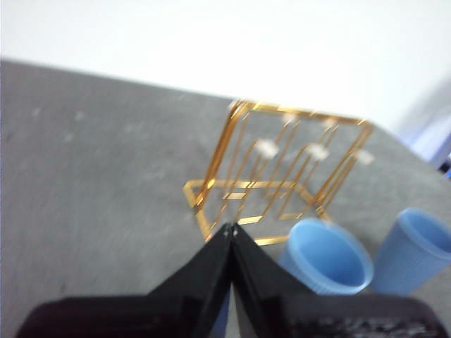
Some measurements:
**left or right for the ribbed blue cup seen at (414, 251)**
Right.

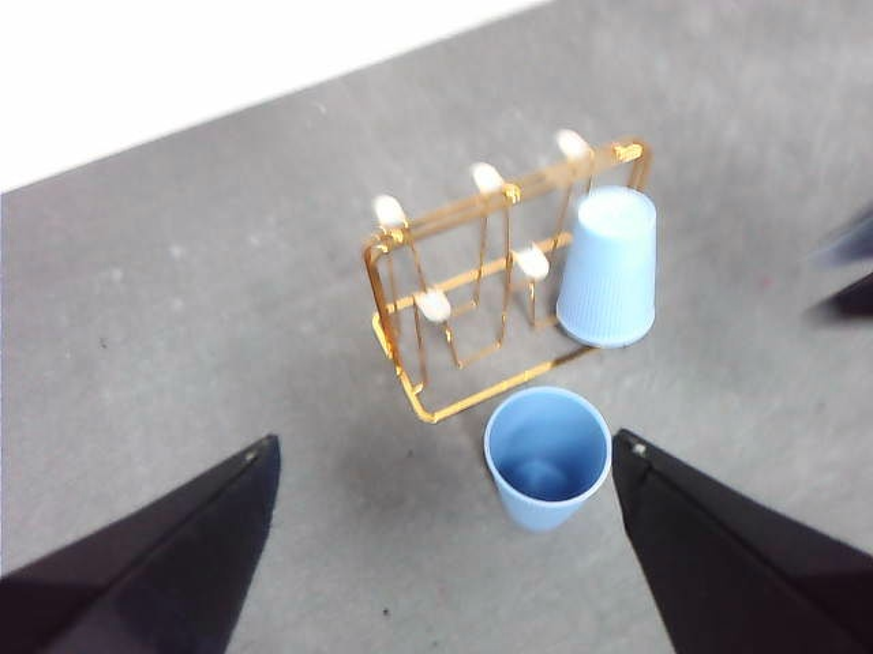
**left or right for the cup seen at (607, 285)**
Right.

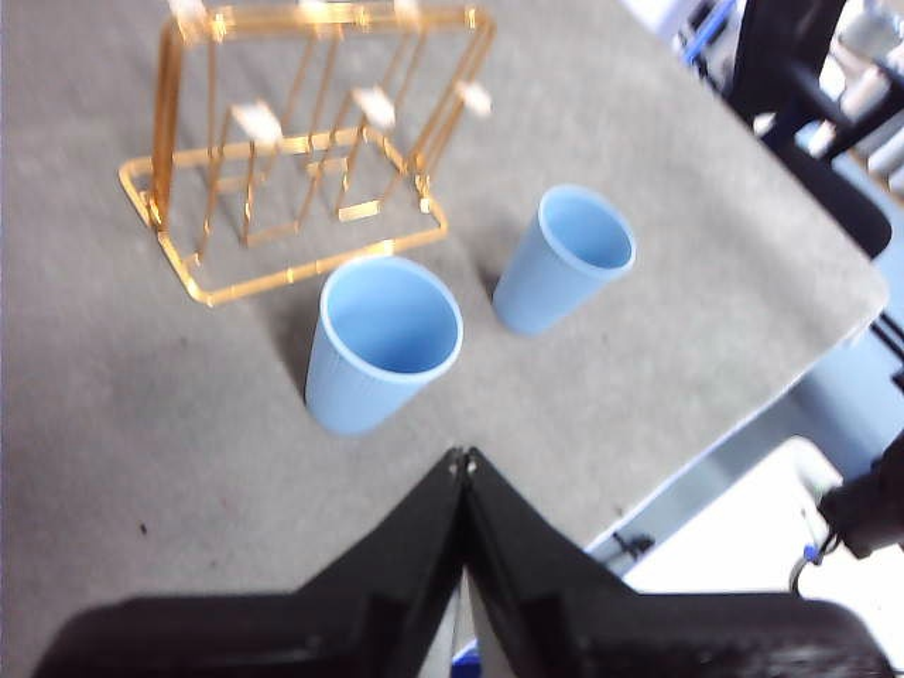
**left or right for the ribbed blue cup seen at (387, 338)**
Left.

